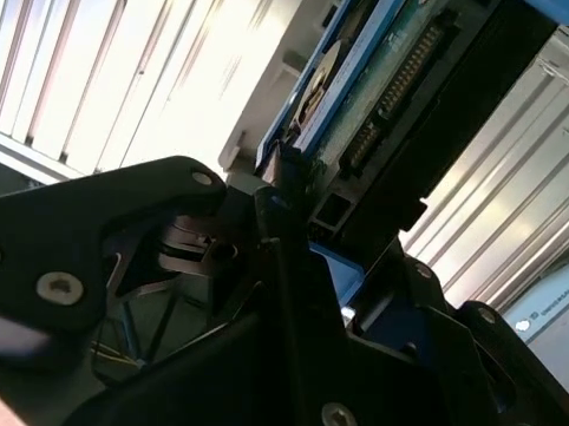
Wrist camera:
> what is distance of the surface at <121, 421> to the camera
Roughly 0.060 m
> Quick one: depth of the disk at <381, 93>?
Roughly 0.114 m
> 0.046 m — is the surface at <270, 230> closer than that to the camera?
No
